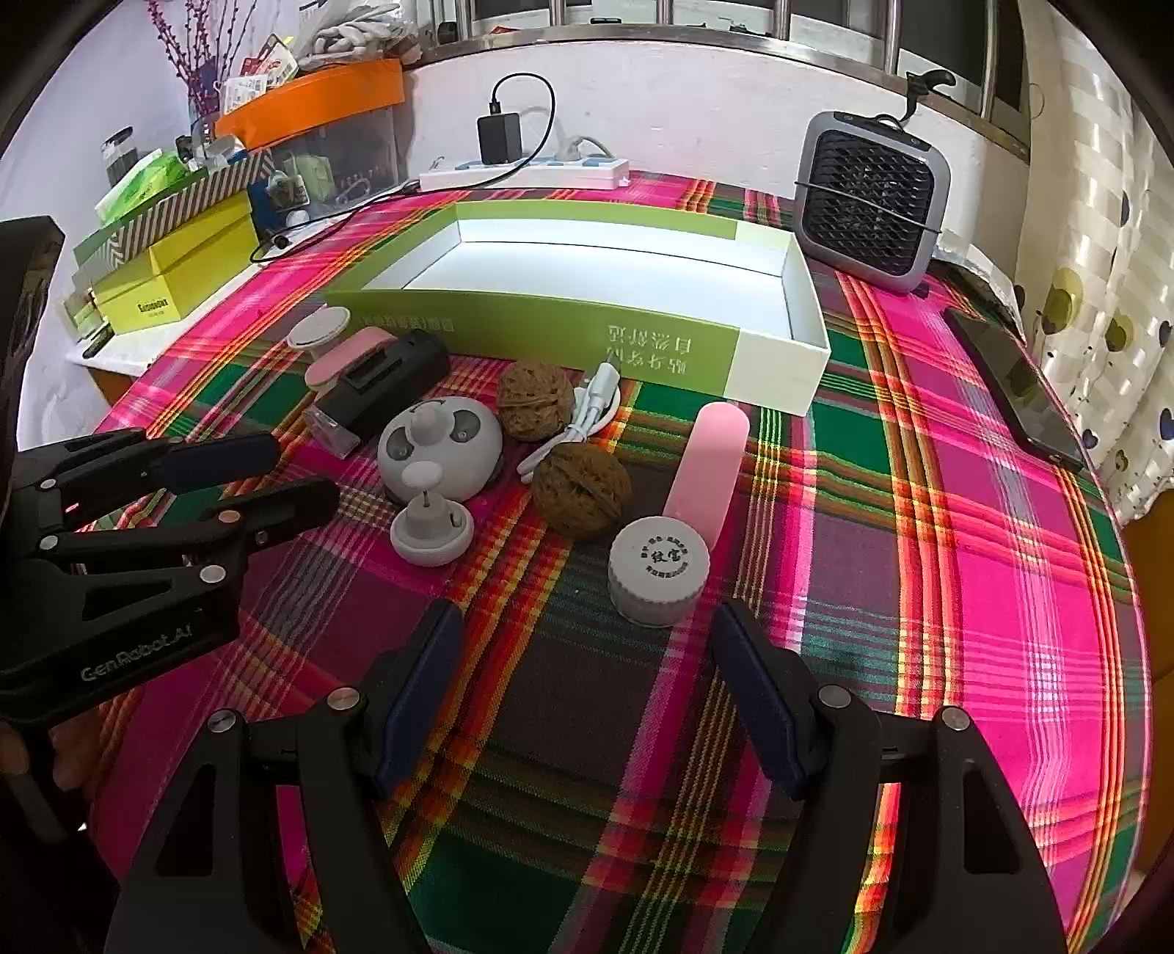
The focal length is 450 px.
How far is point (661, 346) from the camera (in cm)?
17.0
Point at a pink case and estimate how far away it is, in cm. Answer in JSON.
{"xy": [709, 470], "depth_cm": 13.0}
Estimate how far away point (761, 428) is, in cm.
17.1
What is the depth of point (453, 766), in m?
0.099
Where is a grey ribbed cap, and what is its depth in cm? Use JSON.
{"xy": [659, 569], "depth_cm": 11.5}
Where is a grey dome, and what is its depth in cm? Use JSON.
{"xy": [441, 445], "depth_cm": 14.5}
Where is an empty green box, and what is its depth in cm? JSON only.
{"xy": [558, 323], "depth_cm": 17.5}
